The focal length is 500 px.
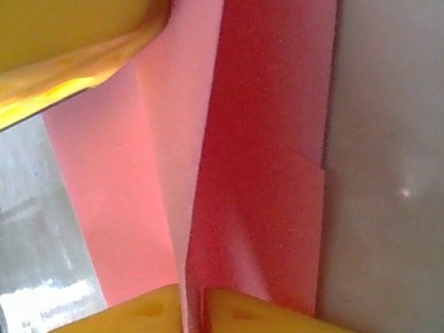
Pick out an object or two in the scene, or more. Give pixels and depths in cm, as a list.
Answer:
- paper (271,67): 7.7 cm

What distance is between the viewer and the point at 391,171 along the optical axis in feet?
0.216

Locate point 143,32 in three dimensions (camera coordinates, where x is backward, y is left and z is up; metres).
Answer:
(-0.072, 0.012, 0.020)

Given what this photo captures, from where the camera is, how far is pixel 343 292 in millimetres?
77

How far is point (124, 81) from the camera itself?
109mm

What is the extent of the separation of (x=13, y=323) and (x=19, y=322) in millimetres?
20

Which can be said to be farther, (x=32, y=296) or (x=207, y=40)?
(x=32, y=296)

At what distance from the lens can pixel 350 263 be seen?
0.075 metres

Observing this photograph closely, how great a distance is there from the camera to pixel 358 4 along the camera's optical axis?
0.212ft

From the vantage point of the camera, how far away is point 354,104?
69mm

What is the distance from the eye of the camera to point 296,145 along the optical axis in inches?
3.05

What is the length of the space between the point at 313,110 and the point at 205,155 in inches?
0.99

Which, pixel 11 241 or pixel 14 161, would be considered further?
pixel 11 241

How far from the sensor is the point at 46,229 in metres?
0.210

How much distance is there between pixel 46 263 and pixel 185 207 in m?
0.144

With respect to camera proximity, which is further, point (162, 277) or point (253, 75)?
point (162, 277)

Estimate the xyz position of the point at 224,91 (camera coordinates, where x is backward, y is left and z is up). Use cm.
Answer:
(-8.4, 0.0, 1.3)

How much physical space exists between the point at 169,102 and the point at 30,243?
6.71 inches
